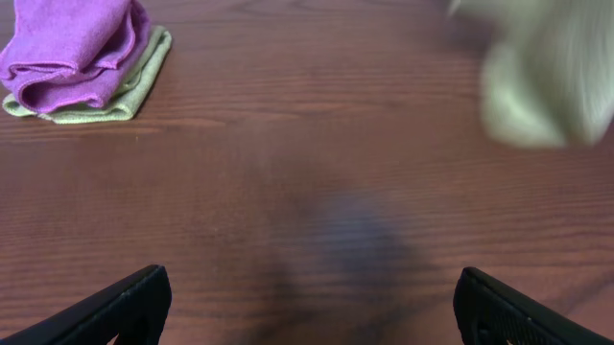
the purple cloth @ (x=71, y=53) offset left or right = left by 0.20 metres
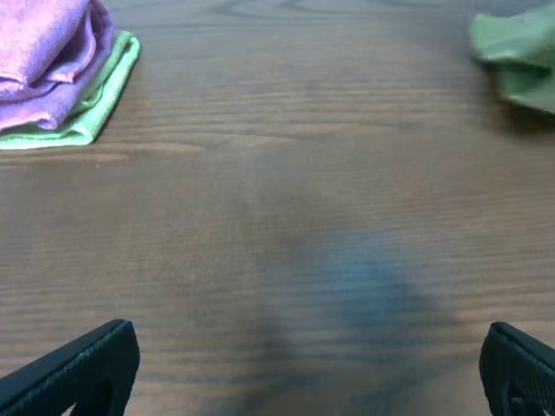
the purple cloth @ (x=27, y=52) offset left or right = left by 0.20 metres
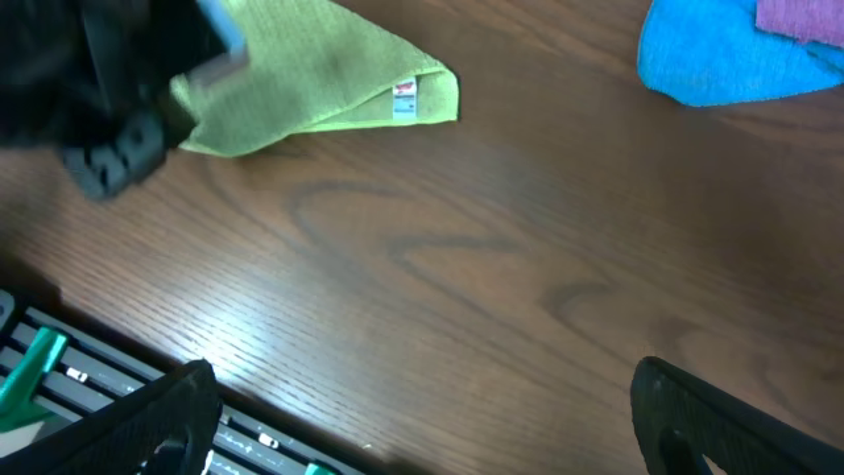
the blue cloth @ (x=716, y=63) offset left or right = right by 0.26 metres
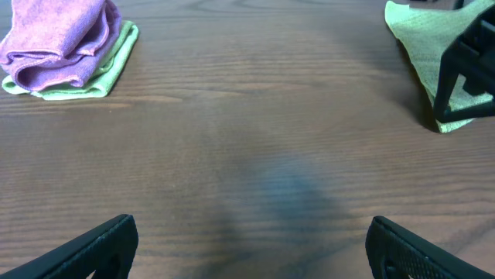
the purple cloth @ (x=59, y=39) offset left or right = left by 0.20 metres
